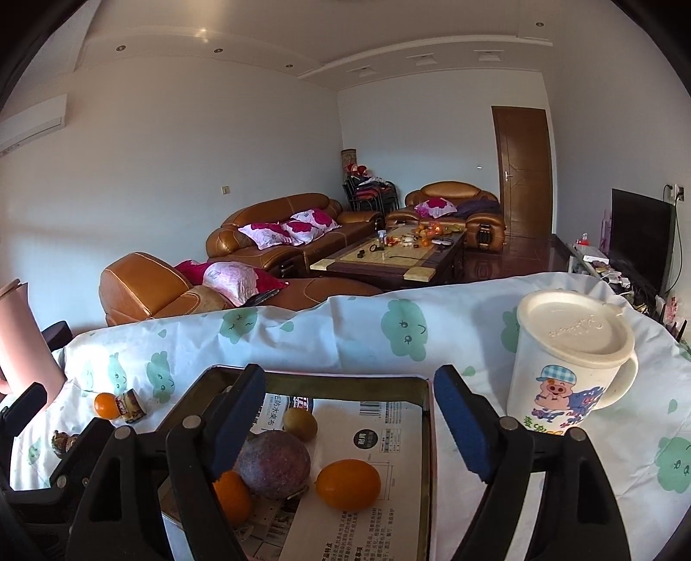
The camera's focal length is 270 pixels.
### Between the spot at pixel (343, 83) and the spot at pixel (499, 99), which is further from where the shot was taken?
the spot at pixel (343, 83)

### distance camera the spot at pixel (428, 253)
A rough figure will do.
around 1.6 metres

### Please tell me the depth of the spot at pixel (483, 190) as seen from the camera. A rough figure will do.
around 3.4 metres

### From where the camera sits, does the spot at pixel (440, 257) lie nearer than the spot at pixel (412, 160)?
yes

